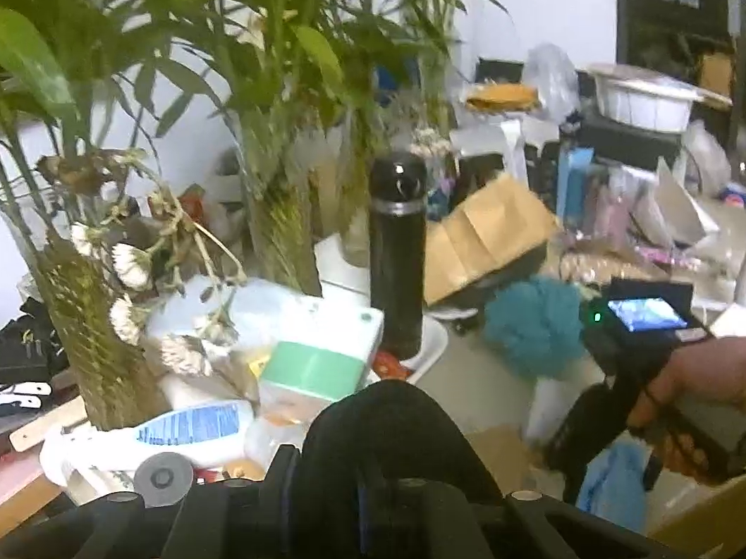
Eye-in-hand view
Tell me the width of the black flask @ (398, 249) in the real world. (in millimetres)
57
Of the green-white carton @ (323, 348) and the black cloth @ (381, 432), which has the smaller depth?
black cloth
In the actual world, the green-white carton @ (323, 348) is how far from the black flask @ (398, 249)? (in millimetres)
131
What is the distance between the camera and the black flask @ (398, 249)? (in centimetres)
53.0
